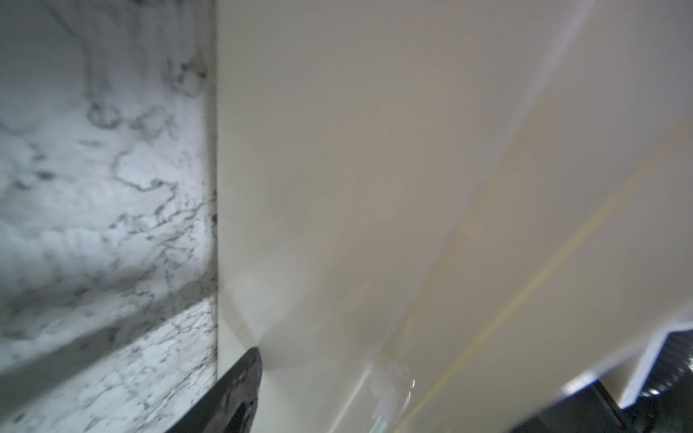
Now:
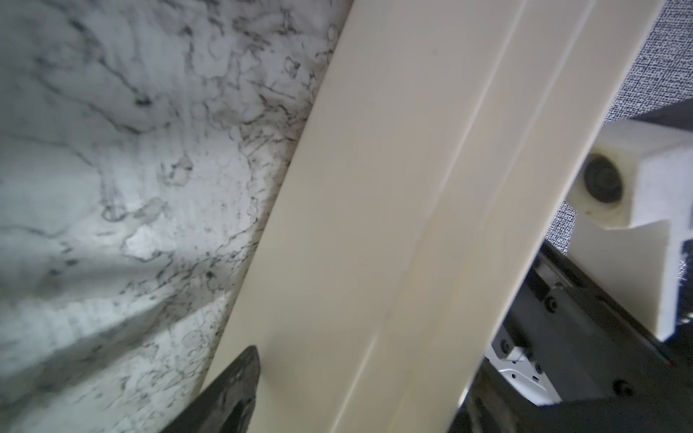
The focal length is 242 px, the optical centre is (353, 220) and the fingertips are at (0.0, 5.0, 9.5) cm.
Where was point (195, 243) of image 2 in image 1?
[201, 178]
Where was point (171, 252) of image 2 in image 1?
[174, 184]
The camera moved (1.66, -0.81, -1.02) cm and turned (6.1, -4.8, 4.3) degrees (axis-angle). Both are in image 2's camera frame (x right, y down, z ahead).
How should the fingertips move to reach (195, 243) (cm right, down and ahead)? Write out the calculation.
In image 1: (201, 178)
Lens distortion: small
Corrected for the turn = (201, 178) rotated by (-6.1, 4.8, -4.3) degrees = (228, 216)
Disparity in x = 228 - 195 = 33 px
Pixels from centre = 228 - 353 = -125 px
Depth = (focal length * move right - pixels from centre * move ahead) / disparity = (242 * 1.66 - (-125) * (-1.02)) / 33 = (401.72 - 127.5) / 33 = 274.22 / 33 = 8.3 cm
Right of the camera = (x - centre x) * depth / focal length = (195 - 353) * 8.3 / 242 = -5.4 cm
Down from the camera = (y - centre y) * depth / focal length = (243 - 220) * 8.3 / 242 = 0.8 cm
Offset = (right, down, depth) - fingertips = (-5.4, 0.8, 8.3) - (0.0, 5.0, 9.5) = (-5.4, -4.2, -1.2) cm
Would the fingertips close on that exact spot? no
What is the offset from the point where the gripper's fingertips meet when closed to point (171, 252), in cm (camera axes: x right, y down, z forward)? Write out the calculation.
In image 1: (174, 184)
Lens distortion: small
Corrected for the turn = (174, 184) rotated by (-6.1, 4.8, -4.3) degrees = (204, 223)
Disparity in x = 204 - 171 = 33 px
Pixels from centre = 204 - 353 = -149 px
Depth = (focal length * move right - pixels from centre * move ahead) / disparity = (242 * 1.66 - (-149) * (-1.02)) / 33 = (401.72 - 151.98) / 33 = 249.74 / 33 = 7.6 cm
Right of the camera = (x - centre x) * depth / focal length = (171 - 353) * 7.6 / 242 = -5.7 cm
Down from the camera = (y - centre y) * depth / focal length = (252 - 220) * 7.6 / 242 = 1.0 cm
Offset = (right, down, depth) - fingertips = (-5.7, 1.0, 7.6) - (0.0, 5.0, 9.5) = (-5.7, -4.0, -1.9) cm
Would the fingertips close on that exact spot? no
